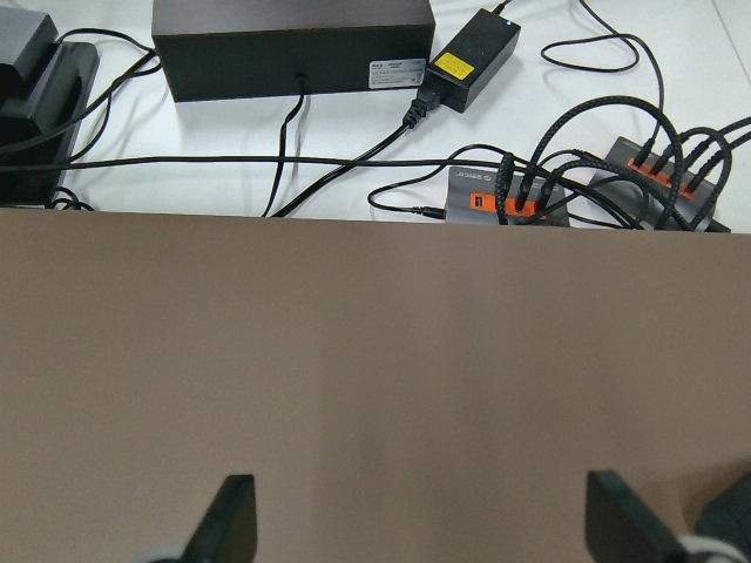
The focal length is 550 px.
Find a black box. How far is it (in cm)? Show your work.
Location: (223, 47)
Endpoints: (157, 50), (430, 50)
Apparent span = 430 - 157 = 273 px
True span: about 22.2 cm
Distance from the camera = focal length * true span / apparent span = 550 * 22.2 / 273 = 44.7 cm
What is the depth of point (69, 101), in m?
0.461
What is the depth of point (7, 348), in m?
0.299
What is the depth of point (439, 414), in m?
0.293
